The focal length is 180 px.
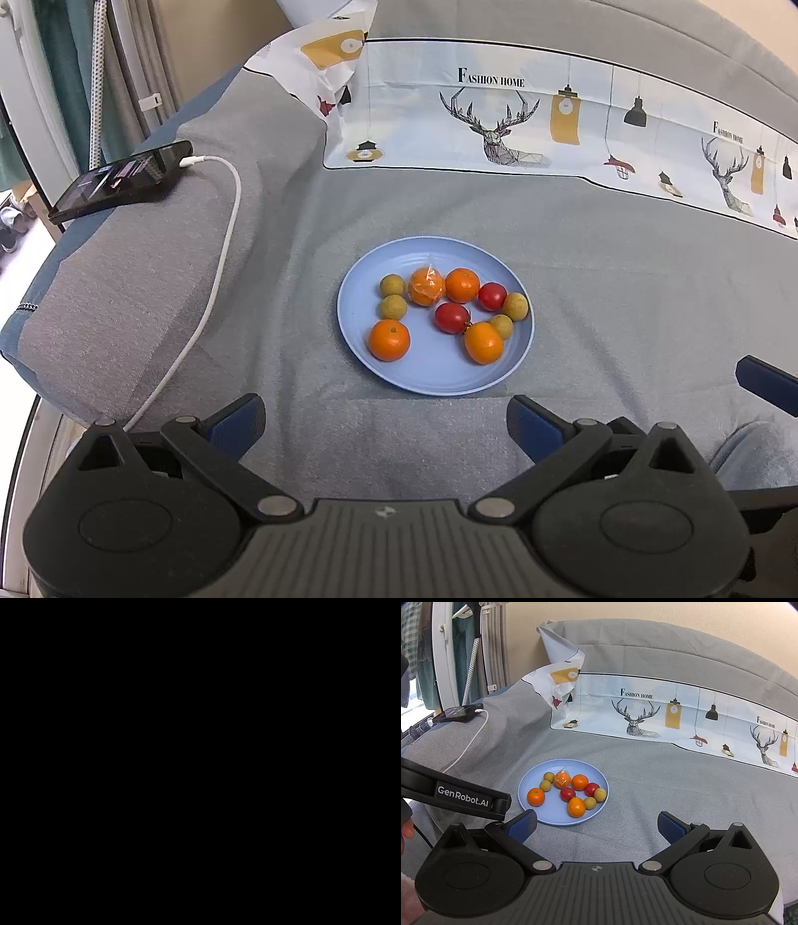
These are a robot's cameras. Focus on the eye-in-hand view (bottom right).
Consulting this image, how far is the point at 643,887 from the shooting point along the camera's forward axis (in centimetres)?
4.7

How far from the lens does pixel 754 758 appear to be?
1.846 feet

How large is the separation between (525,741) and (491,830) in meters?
0.475

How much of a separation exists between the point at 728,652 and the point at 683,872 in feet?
2.731

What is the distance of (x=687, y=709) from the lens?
0.648 m

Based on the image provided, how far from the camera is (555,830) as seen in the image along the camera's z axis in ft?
1.051

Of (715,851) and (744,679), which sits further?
(744,679)

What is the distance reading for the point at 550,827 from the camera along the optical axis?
32.4 cm

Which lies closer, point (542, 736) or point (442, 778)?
point (442, 778)

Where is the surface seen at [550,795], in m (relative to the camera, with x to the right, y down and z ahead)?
(-0.104, 0.059, 0.398)

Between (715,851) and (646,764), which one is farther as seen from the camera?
(646,764)

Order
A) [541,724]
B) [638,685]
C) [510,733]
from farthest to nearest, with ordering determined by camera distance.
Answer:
[638,685] → [541,724] → [510,733]

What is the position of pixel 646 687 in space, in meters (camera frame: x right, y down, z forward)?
(0.187, -0.314, 0.654)

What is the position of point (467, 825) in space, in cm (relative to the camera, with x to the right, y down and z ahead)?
(-27.1, 11.7, 30.3)

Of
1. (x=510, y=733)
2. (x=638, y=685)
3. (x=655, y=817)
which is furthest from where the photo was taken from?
(x=638, y=685)

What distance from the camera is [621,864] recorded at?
5.9 centimetres

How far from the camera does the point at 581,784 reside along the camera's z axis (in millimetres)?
407

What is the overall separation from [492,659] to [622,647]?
2.205 feet

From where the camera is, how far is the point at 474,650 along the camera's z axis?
1.795ft

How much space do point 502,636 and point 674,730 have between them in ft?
3.477

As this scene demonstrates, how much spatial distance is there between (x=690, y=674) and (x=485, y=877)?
776mm

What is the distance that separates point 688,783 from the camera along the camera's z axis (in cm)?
45.4

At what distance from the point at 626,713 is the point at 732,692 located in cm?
46.8
